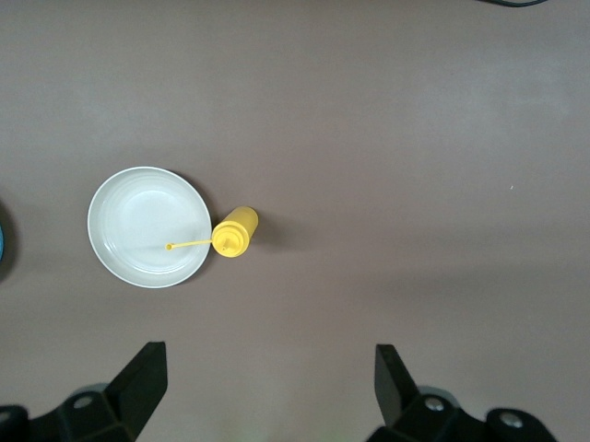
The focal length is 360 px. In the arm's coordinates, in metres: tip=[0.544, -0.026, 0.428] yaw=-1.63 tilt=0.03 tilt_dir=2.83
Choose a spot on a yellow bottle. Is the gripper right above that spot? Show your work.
Yellow bottle: pixel (232, 234)
Going straight down, the gripper lands at: (290, 220)
Offset right in the image ≈ -0.067 m
Offset up in the image ≈ 0.004 m
Image right, in the arm's axes = (cos(yaw), sin(yaw)) = (cos(-1.63), sin(-1.63)) = (-0.059, -0.998)
Image up, in the arm's axes = (-sin(yaw), cos(yaw)) = (0.998, -0.059)
Move = offset right × image right + offset up × image up = -0.067 × (-0.059, -0.998) + 0.004 × (0.998, -0.059) = (0.008, 0.067) m
New position = tip + move = (0.544, -0.026) + (0.008, 0.067) = (0.552, 0.041) m
Length of the move = √(0.008² + 0.067²) = 0.067 m
Lined up (within 0.02 m)? 0.067 ≥ 0.02, so no
